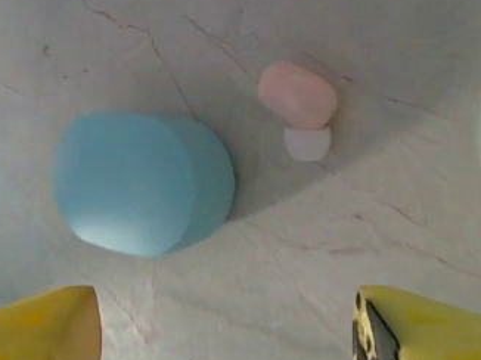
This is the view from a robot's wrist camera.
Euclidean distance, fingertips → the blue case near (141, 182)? 2.8 inches.
